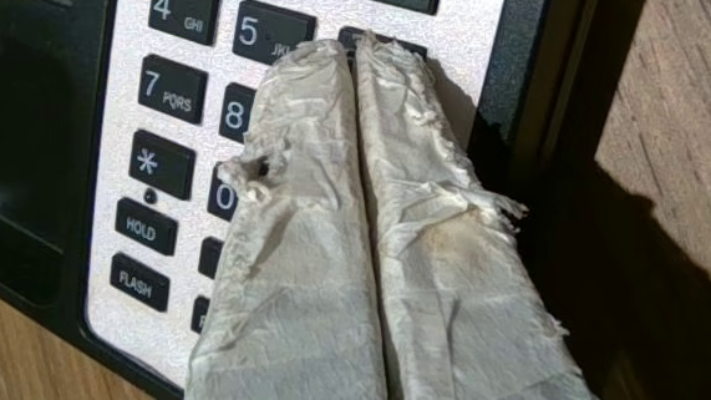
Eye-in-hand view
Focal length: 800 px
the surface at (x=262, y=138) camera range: 0.101 m
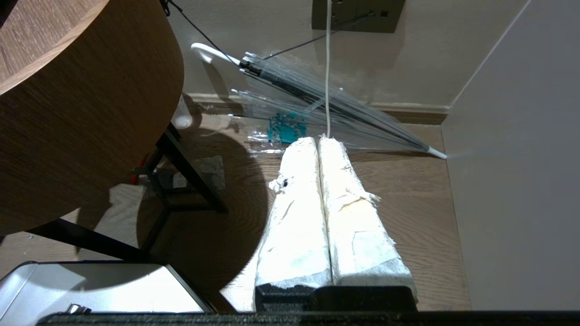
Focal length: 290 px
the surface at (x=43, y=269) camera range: 0.459 m
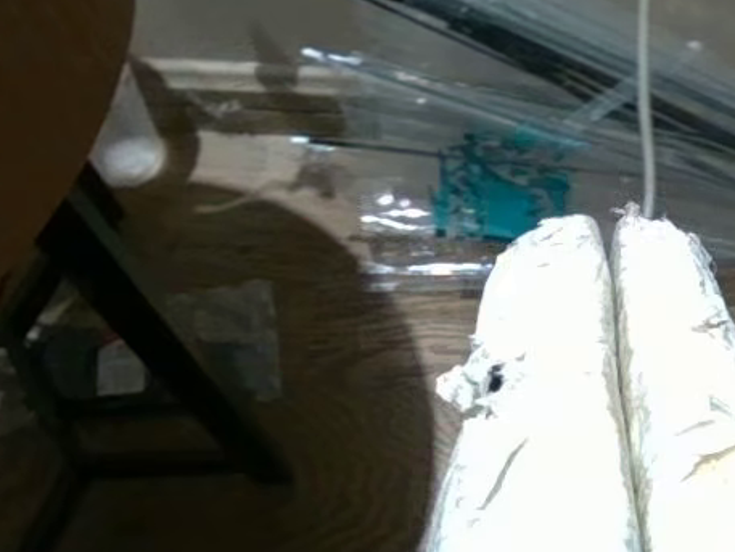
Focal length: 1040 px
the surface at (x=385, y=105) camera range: 0.806 m
